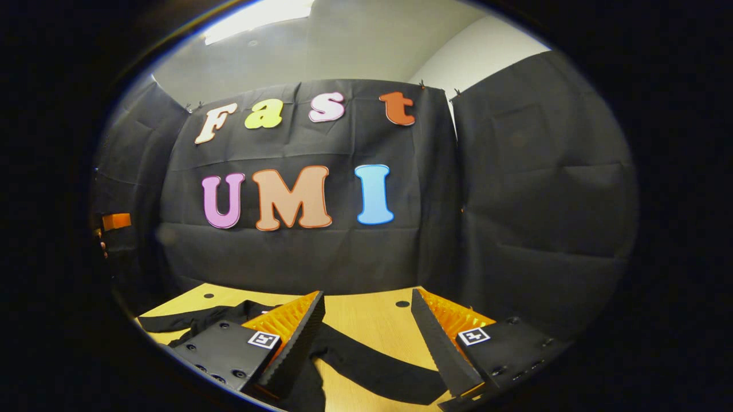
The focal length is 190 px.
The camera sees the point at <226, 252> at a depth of 0.740 m.
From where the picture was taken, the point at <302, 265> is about 0.835 m away.
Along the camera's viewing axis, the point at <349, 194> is 0.884 m out.
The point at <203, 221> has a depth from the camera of 0.699 m.
